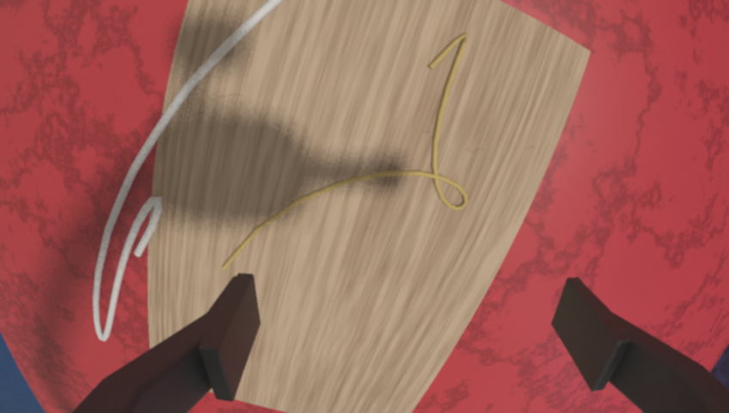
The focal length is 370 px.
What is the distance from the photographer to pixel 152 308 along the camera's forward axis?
0.898 feet

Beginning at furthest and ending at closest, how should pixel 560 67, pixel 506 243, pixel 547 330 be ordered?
pixel 547 330, pixel 506 243, pixel 560 67

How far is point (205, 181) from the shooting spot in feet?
0.77

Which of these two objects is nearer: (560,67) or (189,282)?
(560,67)

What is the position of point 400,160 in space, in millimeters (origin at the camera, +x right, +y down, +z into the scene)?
(23, -30, 236)

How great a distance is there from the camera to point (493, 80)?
218 mm

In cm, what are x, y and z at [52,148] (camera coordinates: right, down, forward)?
(-25.1, -4.7, 21.7)

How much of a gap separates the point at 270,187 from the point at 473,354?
23.0 cm

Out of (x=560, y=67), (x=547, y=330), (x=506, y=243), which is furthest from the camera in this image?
(x=547, y=330)

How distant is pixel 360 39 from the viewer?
206mm

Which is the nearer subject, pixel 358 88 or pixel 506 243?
pixel 358 88

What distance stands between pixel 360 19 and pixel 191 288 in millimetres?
235

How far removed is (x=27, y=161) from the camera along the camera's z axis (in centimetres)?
21.8

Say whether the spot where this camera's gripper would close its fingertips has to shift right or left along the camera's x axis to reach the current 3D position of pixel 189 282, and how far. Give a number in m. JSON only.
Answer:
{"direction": "left", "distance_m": 0.156}

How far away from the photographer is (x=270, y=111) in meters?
0.22

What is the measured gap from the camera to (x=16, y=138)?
0.689 feet

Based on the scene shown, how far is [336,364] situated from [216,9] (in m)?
0.29

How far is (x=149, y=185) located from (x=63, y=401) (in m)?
0.41

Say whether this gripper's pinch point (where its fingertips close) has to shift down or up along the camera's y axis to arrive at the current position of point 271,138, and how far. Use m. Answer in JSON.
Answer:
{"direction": "up", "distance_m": 0.075}

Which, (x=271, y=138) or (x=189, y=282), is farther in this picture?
(x=189, y=282)

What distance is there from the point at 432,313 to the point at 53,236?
1.124 ft

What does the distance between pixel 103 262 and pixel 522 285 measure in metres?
0.35

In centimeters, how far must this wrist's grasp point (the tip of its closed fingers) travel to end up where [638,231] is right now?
28.0

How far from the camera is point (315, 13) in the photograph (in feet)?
0.65

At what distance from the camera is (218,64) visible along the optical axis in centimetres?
20.7

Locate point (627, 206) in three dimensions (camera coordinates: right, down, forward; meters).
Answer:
(0.226, 0.000, 0.257)

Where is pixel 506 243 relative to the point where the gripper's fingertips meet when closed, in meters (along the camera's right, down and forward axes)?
(0.092, -0.004, 0.151)
